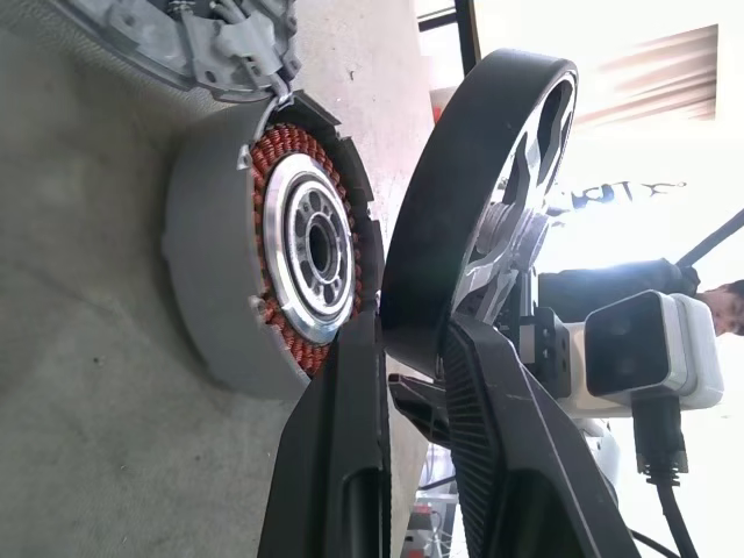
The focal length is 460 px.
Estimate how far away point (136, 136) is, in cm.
11.5
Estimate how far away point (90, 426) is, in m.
0.096
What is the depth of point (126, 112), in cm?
11.3
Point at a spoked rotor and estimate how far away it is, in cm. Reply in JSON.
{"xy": [471, 227], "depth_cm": 8.5}
